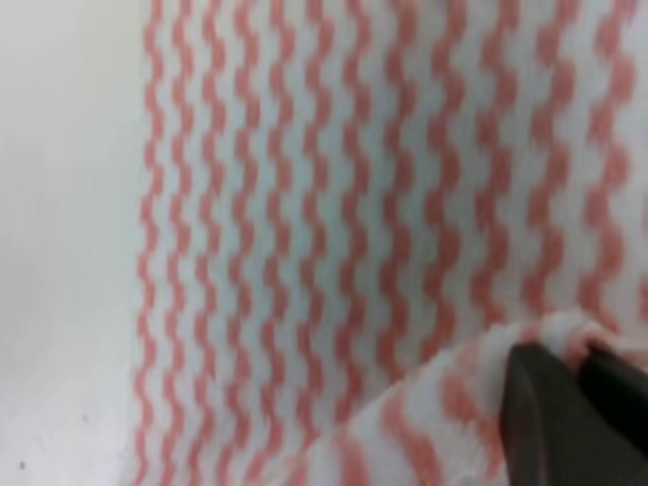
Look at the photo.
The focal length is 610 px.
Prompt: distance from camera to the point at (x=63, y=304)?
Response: It's roughly 26.2 centimetres from the lens.

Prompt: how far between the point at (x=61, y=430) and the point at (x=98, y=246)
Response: It's about 8.1 centimetres.

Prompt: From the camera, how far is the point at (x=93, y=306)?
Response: Approximately 25.2 centimetres.

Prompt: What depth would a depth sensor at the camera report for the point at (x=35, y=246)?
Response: Its depth is about 27.2 centimetres.

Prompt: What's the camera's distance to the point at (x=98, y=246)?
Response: 25.1 centimetres, roughly.

